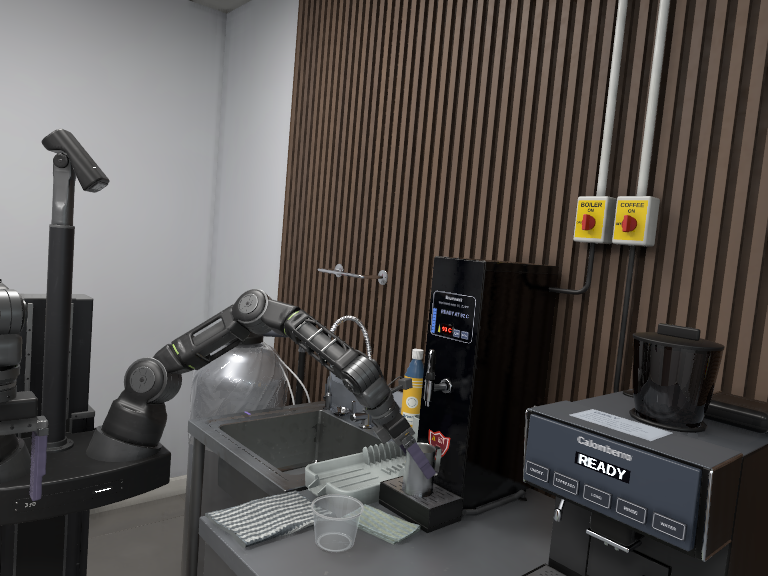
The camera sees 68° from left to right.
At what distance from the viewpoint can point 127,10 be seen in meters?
2.713

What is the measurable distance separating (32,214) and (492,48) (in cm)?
211.4

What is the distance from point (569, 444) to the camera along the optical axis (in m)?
0.924

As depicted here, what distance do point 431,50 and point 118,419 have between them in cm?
142.8

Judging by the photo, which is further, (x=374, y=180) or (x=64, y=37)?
(x=64, y=37)

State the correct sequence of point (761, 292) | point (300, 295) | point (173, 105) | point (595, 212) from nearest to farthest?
point (761, 292)
point (595, 212)
point (300, 295)
point (173, 105)

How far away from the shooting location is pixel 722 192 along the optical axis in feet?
3.937

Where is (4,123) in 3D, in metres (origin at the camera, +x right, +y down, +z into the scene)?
(-1.623, -0.704, 2.452)

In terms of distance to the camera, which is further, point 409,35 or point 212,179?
point 212,179

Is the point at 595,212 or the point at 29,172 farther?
the point at 29,172

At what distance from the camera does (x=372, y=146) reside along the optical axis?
2.071m

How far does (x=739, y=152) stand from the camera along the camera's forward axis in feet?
3.906

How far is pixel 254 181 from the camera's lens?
9.095 ft

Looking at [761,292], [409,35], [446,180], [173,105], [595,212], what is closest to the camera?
[761,292]

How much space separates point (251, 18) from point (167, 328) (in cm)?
162.5

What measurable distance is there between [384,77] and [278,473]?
53.70 inches

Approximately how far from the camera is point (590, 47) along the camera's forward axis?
4.694 feet

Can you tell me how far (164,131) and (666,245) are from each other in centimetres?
246.5

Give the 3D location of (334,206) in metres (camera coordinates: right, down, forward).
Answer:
(-0.194, -0.320, 2.249)

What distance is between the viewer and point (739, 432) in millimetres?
979

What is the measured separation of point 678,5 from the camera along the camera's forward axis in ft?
4.175

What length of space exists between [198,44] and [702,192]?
8.511 ft

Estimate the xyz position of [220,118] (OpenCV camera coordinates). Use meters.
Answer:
(-0.874, -0.906, 3.066)
